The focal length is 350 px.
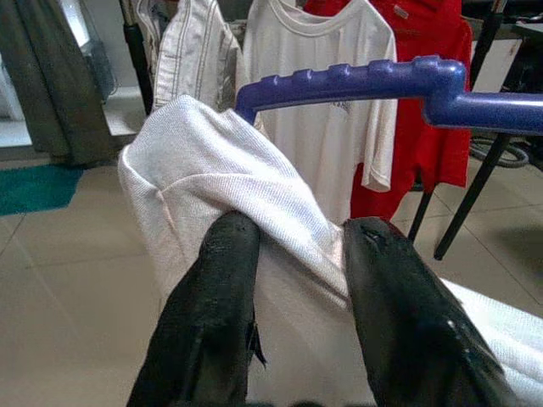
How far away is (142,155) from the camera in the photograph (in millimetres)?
115

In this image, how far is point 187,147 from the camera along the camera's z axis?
0.106 m

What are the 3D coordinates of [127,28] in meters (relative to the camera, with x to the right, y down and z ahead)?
(-0.238, -0.287, 0.556)

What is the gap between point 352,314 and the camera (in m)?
0.093

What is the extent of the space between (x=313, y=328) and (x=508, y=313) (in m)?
0.052

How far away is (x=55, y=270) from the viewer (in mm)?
966

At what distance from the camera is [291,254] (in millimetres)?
93

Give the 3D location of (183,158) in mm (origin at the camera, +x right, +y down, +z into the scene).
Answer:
(-28, -14, 106)

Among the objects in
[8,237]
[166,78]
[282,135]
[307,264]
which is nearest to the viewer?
[307,264]

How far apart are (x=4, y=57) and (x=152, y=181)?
4.357 ft

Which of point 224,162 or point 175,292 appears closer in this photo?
point 175,292

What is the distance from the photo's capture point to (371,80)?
100 millimetres

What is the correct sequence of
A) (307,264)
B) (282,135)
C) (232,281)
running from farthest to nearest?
(282,135)
(307,264)
(232,281)

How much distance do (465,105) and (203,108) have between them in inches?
2.87

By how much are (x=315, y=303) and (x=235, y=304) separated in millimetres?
41

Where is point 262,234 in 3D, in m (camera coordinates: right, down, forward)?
(-0.003, 0.008, 0.097)

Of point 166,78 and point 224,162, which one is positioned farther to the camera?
point 166,78

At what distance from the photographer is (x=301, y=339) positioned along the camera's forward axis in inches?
4.11

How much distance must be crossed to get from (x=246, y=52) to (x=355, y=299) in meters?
0.687

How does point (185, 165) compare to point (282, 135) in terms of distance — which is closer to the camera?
point (185, 165)

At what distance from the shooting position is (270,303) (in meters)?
0.104

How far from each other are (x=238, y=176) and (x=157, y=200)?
0.033 metres

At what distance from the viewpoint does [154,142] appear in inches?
4.41
